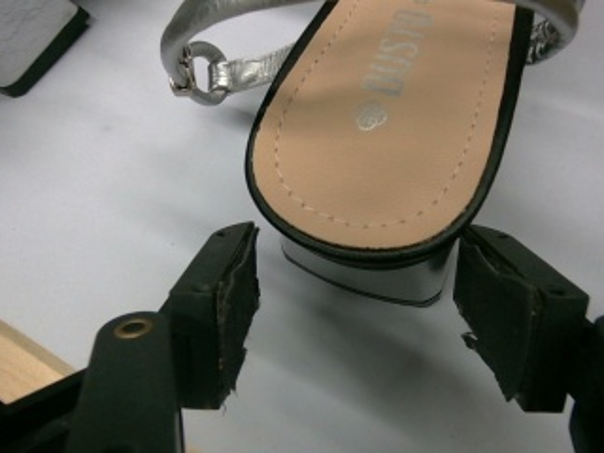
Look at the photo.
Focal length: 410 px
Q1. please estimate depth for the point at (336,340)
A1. 12.1 centimetres

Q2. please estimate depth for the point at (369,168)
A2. 10.0 centimetres

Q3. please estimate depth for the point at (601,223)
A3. 12.0 centimetres

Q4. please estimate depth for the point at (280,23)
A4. 16.9 centimetres

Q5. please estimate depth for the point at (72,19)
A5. 18.5 centimetres

